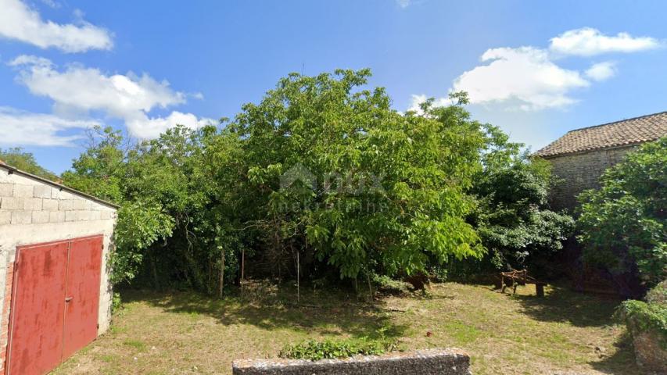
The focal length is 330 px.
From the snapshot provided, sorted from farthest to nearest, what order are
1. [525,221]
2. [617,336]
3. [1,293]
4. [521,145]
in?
[521,145]
[525,221]
[617,336]
[1,293]

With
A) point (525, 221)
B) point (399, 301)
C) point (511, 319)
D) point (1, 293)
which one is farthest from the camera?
point (525, 221)

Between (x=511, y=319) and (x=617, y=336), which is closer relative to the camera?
(x=617, y=336)

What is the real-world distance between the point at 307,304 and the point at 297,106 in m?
5.91

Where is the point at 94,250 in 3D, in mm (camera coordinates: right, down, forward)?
(-4706, 1238, 6434)

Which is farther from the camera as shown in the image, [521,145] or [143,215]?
[521,145]

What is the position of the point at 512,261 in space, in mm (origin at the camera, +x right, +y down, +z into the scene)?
(7245, 2990, 13234)

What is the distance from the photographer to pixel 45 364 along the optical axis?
509 cm

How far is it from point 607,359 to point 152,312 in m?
10.2

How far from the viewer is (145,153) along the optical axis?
20438 mm

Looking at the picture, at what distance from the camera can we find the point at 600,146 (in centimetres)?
1453

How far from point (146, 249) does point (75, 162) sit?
3.56 metres

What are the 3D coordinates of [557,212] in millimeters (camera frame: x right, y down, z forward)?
(10538, 1157, 15359)

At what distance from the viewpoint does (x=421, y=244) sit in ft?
24.9

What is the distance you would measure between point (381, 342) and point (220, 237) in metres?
6.33

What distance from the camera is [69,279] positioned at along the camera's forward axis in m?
5.70

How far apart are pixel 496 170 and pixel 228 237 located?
12050 mm

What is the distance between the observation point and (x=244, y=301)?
32.0ft

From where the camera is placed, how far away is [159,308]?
8852 millimetres

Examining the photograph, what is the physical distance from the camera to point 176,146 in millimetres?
19375

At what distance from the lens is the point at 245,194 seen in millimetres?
10047

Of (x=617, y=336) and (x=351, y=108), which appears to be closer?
(x=617, y=336)

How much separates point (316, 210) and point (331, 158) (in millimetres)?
1692
